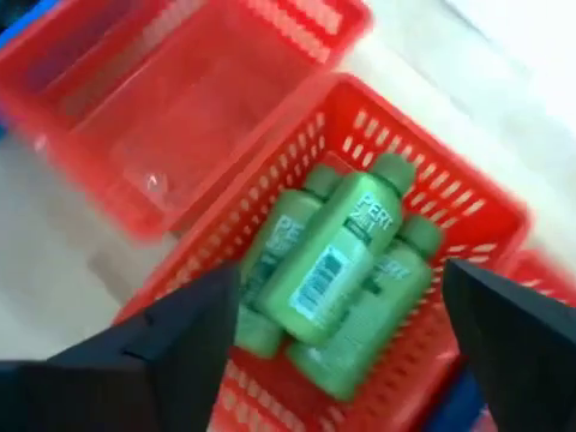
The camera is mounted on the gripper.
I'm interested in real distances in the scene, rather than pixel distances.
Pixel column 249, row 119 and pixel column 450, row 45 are 13.9 cm apart.
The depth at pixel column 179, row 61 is 24.1 cm.
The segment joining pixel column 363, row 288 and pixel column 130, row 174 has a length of 14.6 cm.
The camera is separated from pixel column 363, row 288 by 18.3 cm.
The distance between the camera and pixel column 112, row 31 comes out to 21.5 cm.
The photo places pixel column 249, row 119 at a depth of 23.4 cm.
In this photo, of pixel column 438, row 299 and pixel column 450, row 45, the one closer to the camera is pixel column 438, row 299.
